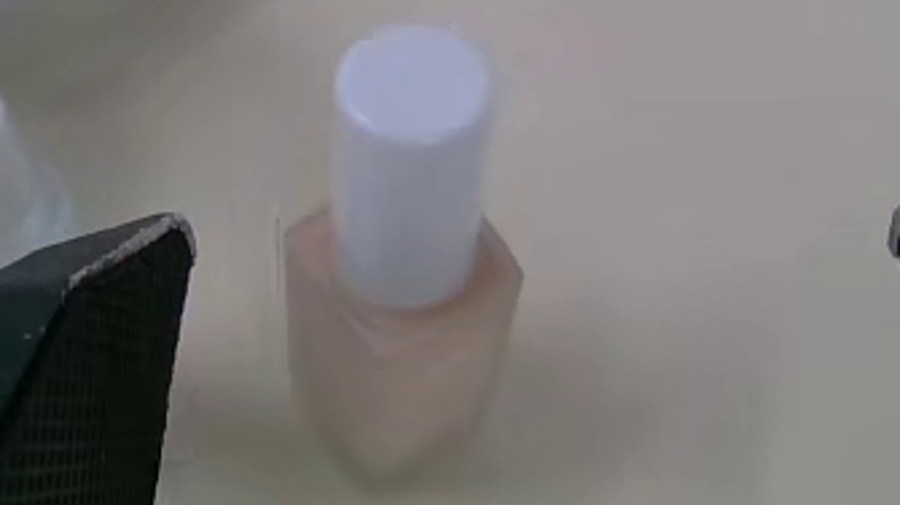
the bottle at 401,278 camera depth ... 7 inches
